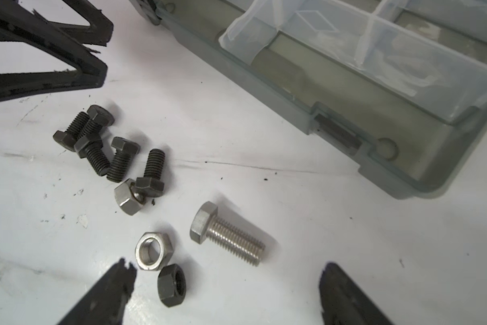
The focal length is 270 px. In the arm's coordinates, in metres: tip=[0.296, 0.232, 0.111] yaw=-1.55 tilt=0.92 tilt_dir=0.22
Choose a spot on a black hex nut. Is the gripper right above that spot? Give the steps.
Black hex nut: pixel (171, 281)
Spot straight below the gripper: (255, 266)
Error right in the image: about -0.054 m
Error up in the image: about -0.008 m
Image right, in the arm's axes = (cos(yaw), sin(yaw)) = (cos(-1.55), sin(-1.55)) = (0.021, -1.000)
Image up, in the arm's axes = (-sin(yaw), cos(yaw)) = (1.000, 0.021)
Move = error right * image right + error up * image up = -0.054 * (0.021, -1.000) + (-0.008) * (1.000, 0.021) = (-0.009, 0.054) m
New position = tip + move = (0.296, 0.232) + (-0.009, 0.054) = (0.287, 0.286) m
Length of the move = sqrt((-0.009)^2 + 0.054^2) = 0.055 m
Lined up (within 0.02 m)? 0.055 >= 0.02, so no
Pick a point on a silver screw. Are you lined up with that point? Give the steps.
Silver screw: pixel (208, 226)
Spot straight below the gripper: (255, 266)
Error right in the image: about -0.029 m
Error up in the image: about 0.024 m
Image right, in the arm's axes = (cos(yaw), sin(yaw)) = (cos(-1.55), sin(-1.55)) = (0.021, -1.000)
Image up, in the arm's axes = (-sin(yaw), cos(yaw)) = (1.000, 0.021)
Move = error right * image right + error up * image up = -0.029 * (0.021, -1.000) + 0.024 * (1.000, 0.021) = (0.023, 0.030) m
New position = tip + move = (0.296, 0.232) + (0.023, 0.030) = (0.319, 0.262) m
Length of the move = sqrt(0.023^2 + 0.030^2) = 0.038 m
Lined up (within 0.02 m)? 0.038 >= 0.02, so no
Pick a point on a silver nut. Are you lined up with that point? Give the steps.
Silver nut: pixel (152, 238)
Spot straight below the gripper: (255, 266)
Error right in the image: about -0.074 m
Error up in the image: about 0.018 m
Image right, in the arm's axes = (cos(yaw), sin(yaw)) = (cos(-1.55), sin(-1.55)) = (0.021, -1.000)
Image up, in the arm's axes = (-sin(yaw), cos(yaw)) = (1.000, 0.021)
Move = error right * image right + error up * image up = -0.074 * (0.021, -1.000) + 0.018 * (1.000, 0.021) = (0.016, 0.074) m
New position = tip + move = (0.296, 0.232) + (0.016, 0.074) = (0.312, 0.306) m
Length of the move = sqrt(0.016^2 + 0.074^2) = 0.076 m
Lined up (within 0.02 m)? 0.076 >= 0.02, so no
